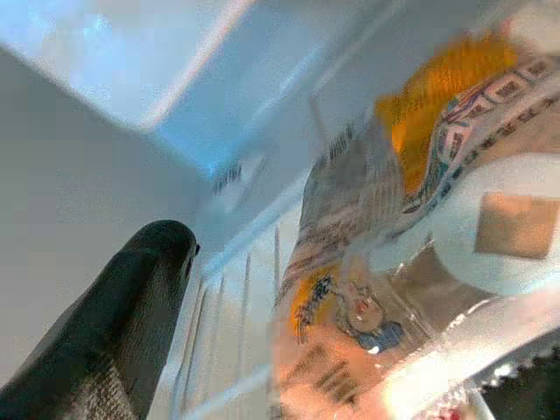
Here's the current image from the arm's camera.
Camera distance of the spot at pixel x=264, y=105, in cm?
approx. 32.8 cm
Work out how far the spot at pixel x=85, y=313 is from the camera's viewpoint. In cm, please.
approx. 6.3 cm
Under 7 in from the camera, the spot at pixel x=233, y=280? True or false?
false
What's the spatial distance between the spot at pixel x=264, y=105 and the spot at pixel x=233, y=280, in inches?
approx. 6.6 in
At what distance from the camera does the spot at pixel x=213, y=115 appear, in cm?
approx. 33.3 cm
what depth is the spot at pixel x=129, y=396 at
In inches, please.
approx. 2.6 in
